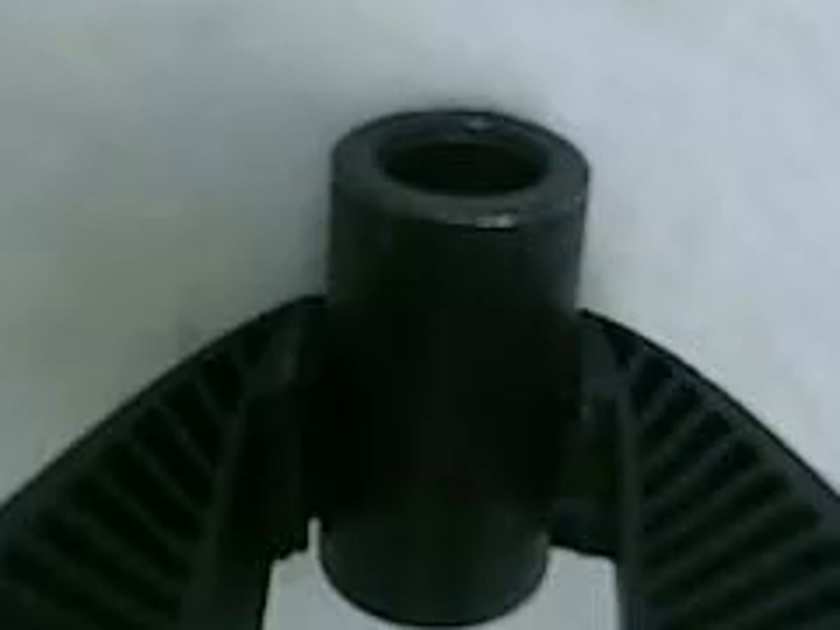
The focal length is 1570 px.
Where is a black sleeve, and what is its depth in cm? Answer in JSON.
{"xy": [453, 243], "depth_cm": 12.3}
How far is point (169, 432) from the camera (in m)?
0.121
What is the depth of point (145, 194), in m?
0.150
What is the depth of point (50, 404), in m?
0.159
